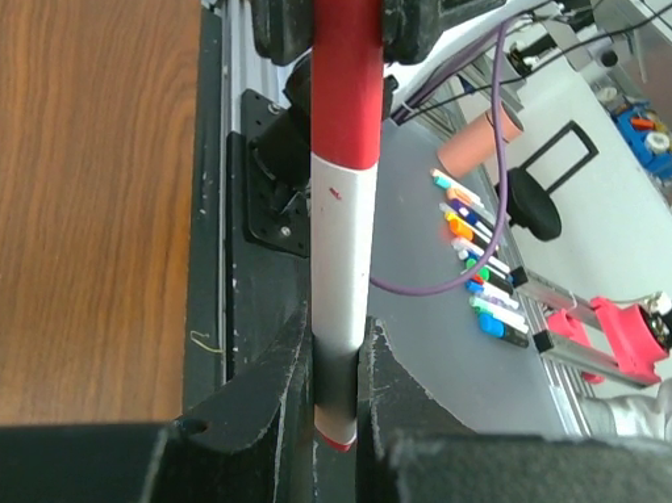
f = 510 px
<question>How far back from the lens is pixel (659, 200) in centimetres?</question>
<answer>The z-distance from the camera to pixel (659, 200) is 211.1 cm.</answer>
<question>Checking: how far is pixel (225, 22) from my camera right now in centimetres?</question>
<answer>The scene depth at pixel (225, 22) is 62.5 cm.</answer>
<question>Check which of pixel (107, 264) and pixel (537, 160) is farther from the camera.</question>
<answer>Of pixel (107, 264) and pixel (537, 160), the one farther from the camera is pixel (537, 160).</answer>
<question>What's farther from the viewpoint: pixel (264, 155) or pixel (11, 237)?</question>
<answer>From the camera's viewpoint, the farther of pixel (264, 155) and pixel (11, 237) is pixel (264, 155).</answer>
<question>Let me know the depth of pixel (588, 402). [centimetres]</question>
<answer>The camera sees pixel (588, 402) at a depth of 83.4 cm.</answer>
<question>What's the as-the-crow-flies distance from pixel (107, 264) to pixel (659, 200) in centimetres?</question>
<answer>The direct distance between pixel (107, 264) and pixel (659, 200) works out to 235.9 cm.</answer>
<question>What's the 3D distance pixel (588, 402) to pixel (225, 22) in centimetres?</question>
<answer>The straight-line distance between pixel (588, 402) and pixel (225, 22) is 79.8 cm.</answer>
